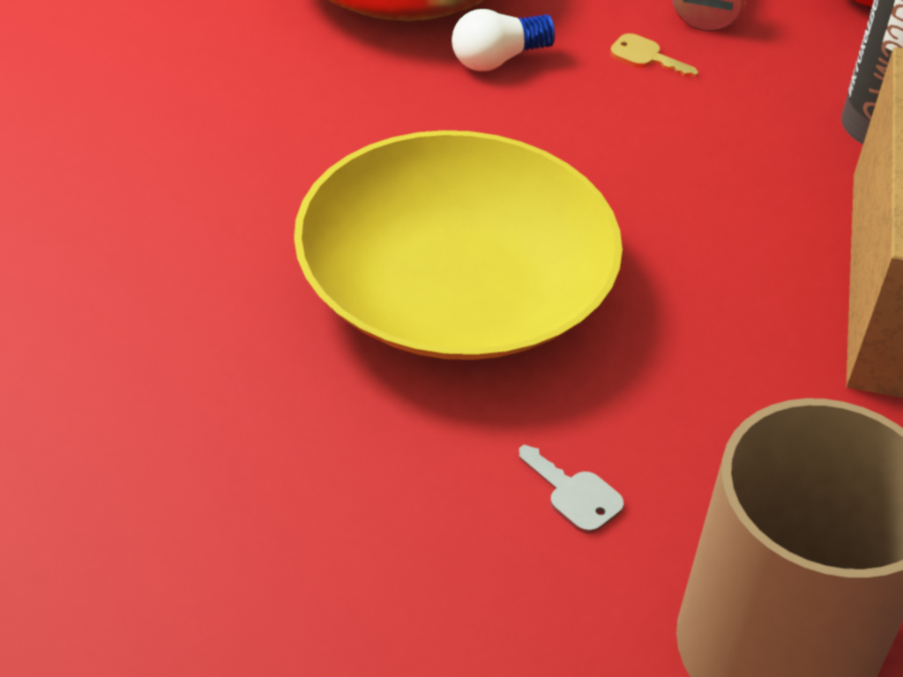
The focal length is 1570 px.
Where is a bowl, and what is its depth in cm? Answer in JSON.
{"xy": [458, 243], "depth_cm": 70.0}
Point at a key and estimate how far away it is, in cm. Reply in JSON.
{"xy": [645, 55], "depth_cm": 80.7}
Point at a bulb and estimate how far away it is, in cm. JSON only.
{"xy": [498, 38], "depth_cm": 77.5}
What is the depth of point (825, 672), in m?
0.515
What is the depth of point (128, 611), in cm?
56.3
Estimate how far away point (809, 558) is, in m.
0.581
